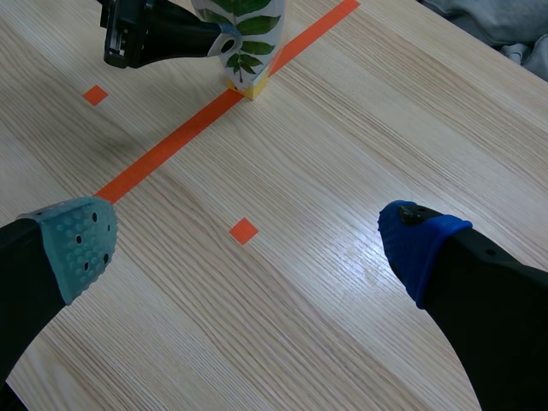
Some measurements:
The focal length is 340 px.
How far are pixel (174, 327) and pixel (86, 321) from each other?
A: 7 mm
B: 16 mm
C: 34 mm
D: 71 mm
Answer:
D
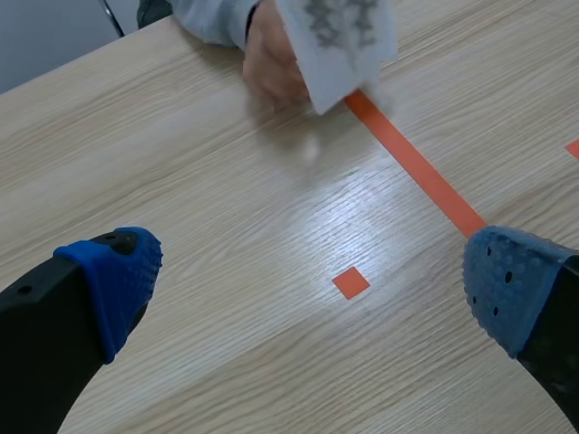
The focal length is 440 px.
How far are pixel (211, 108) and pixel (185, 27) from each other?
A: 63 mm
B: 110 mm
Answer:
B
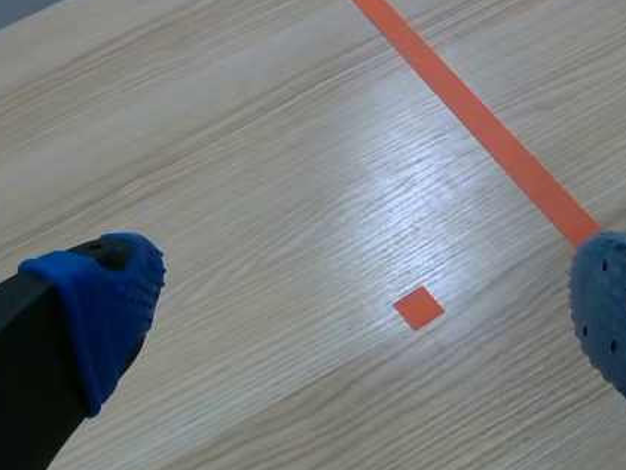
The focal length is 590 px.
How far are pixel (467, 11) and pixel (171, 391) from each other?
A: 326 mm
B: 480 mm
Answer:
A
